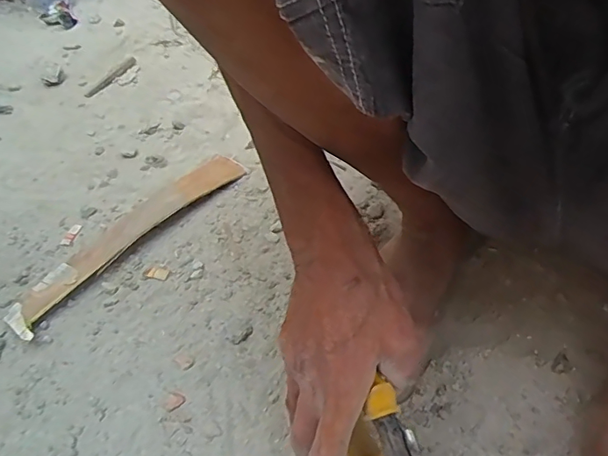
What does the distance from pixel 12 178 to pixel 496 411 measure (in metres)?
0.668

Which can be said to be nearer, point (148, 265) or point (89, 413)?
point (89, 413)

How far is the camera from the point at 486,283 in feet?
1.532

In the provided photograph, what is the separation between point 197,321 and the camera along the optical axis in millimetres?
489

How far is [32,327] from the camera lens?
504mm

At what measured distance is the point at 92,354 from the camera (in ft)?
1.577

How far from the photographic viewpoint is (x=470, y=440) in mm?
376

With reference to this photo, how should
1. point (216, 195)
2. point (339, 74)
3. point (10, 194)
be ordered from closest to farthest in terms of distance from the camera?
1. point (339, 74)
2. point (216, 195)
3. point (10, 194)

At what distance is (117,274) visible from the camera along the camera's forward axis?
21.37 inches

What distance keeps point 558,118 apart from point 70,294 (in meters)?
0.476

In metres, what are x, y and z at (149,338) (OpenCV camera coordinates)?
(-0.148, 0.107, 0.485)

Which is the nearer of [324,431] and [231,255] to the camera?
[324,431]

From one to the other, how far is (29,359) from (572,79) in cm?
51.0

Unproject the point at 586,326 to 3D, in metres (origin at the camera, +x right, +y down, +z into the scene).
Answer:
(0.256, 0.090, 0.426)

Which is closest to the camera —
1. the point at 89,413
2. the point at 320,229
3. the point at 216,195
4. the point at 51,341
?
the point at 320,229

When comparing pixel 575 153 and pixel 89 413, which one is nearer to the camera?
pixel 575 153

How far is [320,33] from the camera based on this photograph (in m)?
0.199

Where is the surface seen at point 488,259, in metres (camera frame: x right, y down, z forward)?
(0.188, 0.032, 0.485)

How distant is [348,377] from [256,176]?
14.97 inches

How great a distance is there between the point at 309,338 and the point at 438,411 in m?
0.164

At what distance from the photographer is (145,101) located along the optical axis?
77.2 centimetres

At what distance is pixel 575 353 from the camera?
0.410 m

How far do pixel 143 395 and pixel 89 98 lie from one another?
1.748 feet
